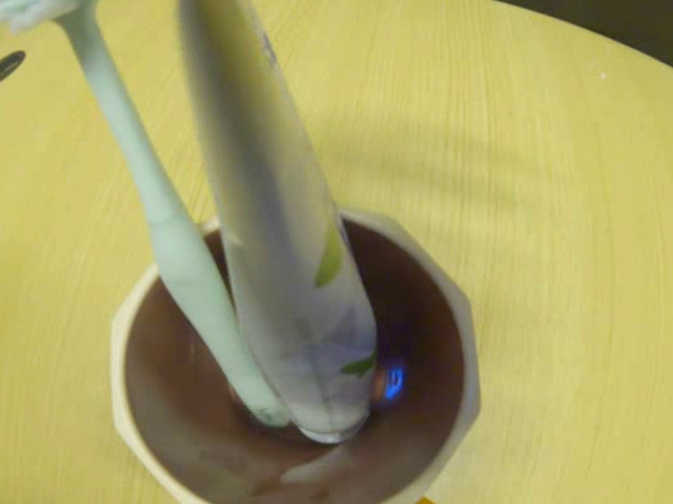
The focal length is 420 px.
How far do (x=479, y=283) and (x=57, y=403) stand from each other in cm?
28.4

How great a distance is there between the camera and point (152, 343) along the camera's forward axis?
8.0 centimetres

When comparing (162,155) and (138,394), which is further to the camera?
(162,155)

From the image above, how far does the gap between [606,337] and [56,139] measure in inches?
17.85

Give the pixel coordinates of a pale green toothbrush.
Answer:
(132, 160)

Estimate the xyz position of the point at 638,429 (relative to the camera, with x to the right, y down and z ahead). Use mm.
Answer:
(214, 125, 207)

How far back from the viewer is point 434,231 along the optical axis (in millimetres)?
259

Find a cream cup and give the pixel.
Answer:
(115, 375)

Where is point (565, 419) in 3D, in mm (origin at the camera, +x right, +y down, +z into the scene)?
(146, 110, 212)

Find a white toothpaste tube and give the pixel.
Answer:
(259, 185)

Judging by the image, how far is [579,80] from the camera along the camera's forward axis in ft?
1.06

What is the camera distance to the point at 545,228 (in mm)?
261

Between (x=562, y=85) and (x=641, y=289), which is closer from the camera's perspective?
(x=641, y=289)

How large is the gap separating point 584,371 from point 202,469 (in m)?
0.24

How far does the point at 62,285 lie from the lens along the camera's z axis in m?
0.24

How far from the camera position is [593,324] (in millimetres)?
235

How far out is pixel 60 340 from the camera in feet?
0.74

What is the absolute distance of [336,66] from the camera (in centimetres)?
31.3

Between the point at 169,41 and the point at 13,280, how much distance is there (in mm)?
280
